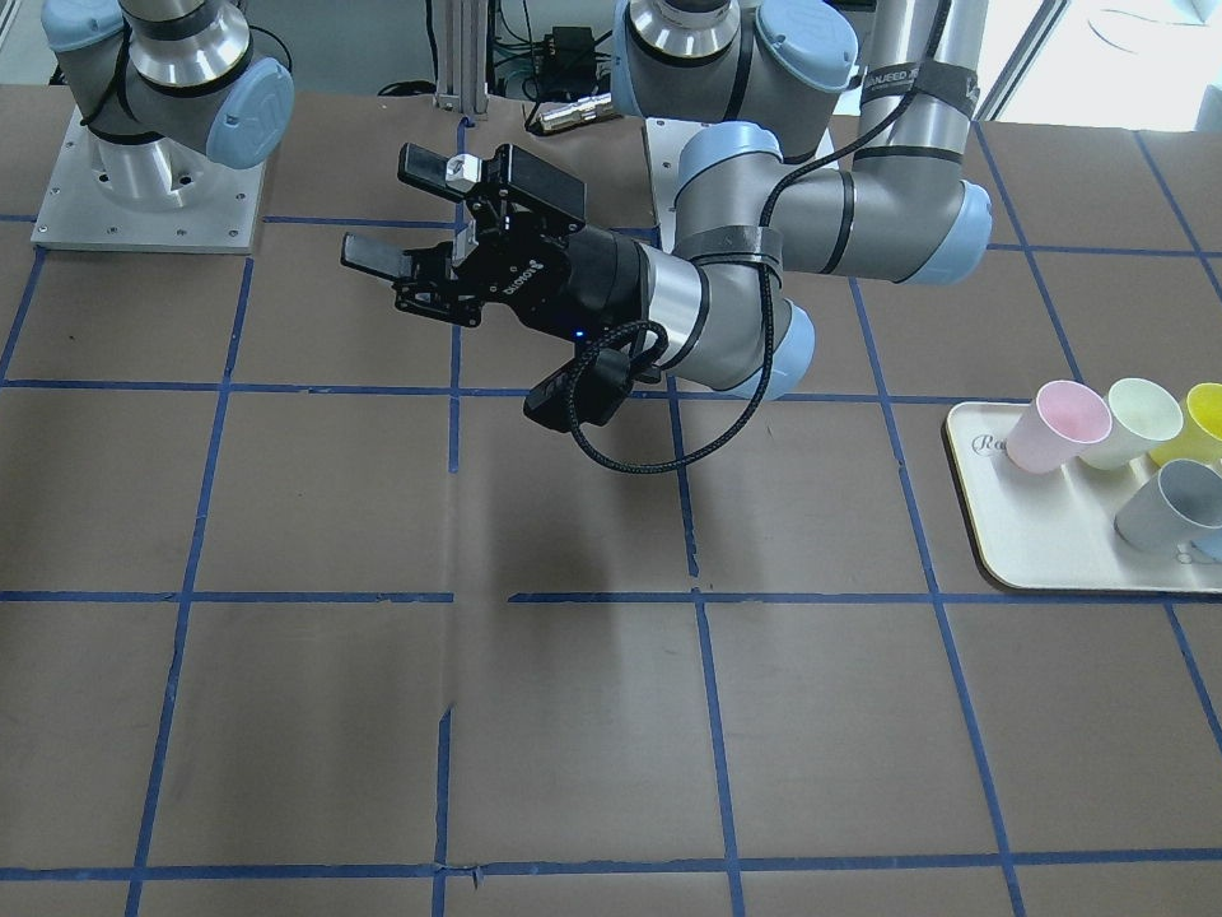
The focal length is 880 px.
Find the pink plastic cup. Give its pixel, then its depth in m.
(1063, 419), 0.933 m
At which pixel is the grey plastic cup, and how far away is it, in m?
(1172, 508), 0.862 m
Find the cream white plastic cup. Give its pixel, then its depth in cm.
(1143, 415), 92.9 cm
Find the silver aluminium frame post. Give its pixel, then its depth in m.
(462, 45), 1.111 m
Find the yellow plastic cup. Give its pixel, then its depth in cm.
(1217, 419), 93.2 cm
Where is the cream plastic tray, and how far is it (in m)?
(1054, 529), 0.913 m
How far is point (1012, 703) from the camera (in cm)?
82.4
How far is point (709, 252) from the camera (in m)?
0.610
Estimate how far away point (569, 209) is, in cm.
49.4
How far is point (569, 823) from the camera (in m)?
0.754
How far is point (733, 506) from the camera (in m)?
0.913
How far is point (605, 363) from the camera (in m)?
0.509
